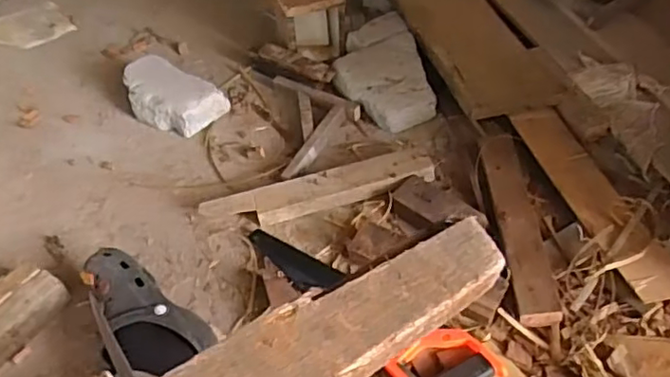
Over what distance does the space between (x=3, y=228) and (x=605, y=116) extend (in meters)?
1.06

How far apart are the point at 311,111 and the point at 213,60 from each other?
289 mm

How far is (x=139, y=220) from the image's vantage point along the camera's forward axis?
1.04 m

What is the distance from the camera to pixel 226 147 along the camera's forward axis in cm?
114.9

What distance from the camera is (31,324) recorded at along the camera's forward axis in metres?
0.89

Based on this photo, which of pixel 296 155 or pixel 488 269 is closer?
pixel 488 269

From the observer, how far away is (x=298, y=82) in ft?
4.00

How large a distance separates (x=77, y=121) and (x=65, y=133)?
36 mm

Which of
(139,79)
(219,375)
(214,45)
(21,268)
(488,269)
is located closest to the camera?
(219,375)

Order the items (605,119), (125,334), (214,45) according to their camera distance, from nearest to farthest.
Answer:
(125,334)
(605,119)
(214,45)

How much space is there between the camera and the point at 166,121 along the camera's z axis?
3.872ft

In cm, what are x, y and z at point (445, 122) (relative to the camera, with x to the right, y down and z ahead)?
(21.1, -12.6, 115.3)

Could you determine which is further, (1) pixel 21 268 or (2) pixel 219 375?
(1) pixel 21 268

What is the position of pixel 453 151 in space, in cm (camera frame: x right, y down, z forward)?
(21.6, -6.8, 110.1)

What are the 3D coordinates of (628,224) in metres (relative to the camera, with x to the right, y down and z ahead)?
(0.456, 0.055, 0.935)

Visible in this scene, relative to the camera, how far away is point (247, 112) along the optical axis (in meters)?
1.21

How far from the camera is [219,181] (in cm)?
109.8

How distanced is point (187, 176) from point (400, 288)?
0.82m

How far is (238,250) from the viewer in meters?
0.99

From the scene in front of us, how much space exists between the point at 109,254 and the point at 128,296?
0.08m

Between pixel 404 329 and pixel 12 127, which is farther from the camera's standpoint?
pixel 12 127

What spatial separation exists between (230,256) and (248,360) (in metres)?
0.68

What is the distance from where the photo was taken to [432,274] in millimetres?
364
